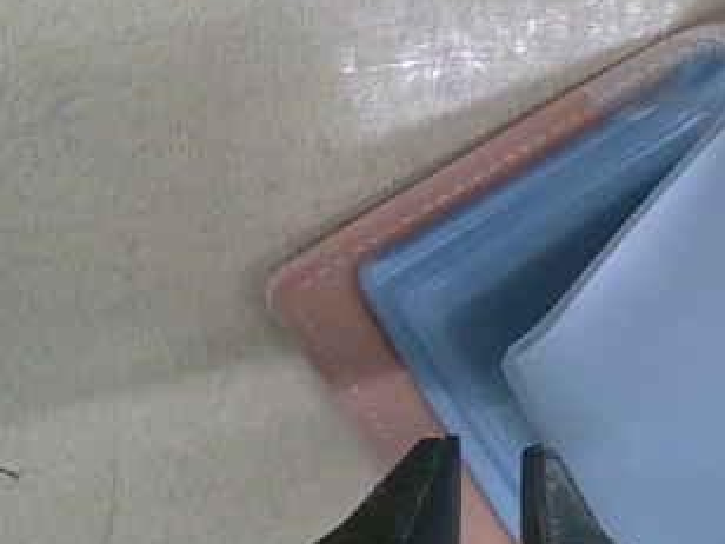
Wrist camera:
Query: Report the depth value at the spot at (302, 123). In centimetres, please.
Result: 15.0
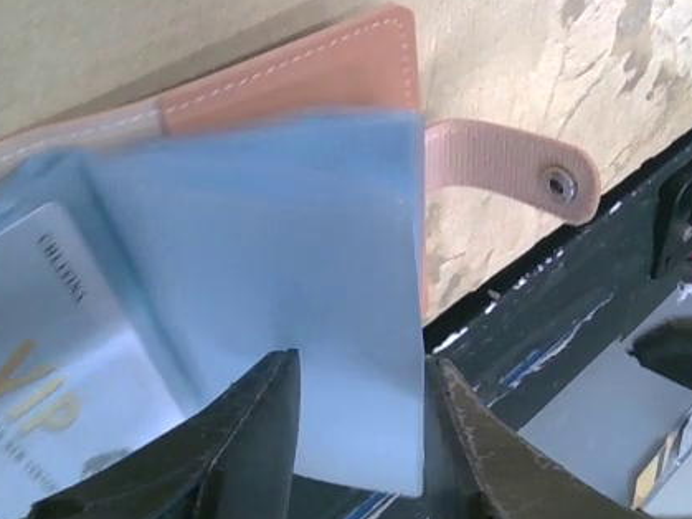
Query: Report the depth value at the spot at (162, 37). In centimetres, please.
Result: 14.0
